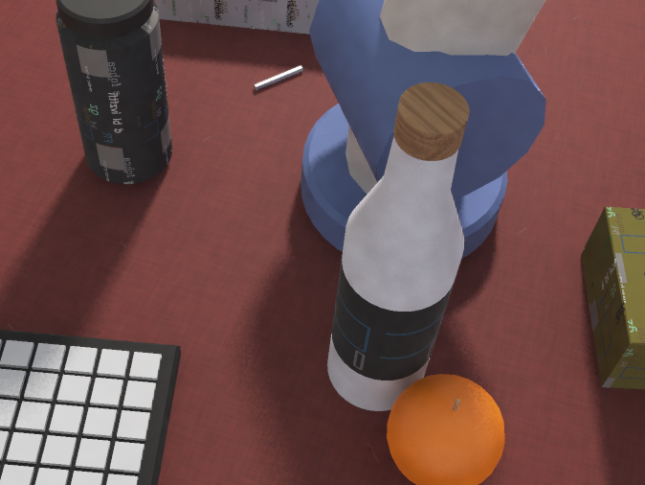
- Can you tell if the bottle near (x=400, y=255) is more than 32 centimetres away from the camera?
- yes
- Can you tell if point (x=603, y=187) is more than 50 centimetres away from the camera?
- yes
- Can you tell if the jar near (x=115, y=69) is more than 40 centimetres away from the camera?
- yes
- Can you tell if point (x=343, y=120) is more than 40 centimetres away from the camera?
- yes
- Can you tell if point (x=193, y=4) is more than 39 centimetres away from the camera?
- yes
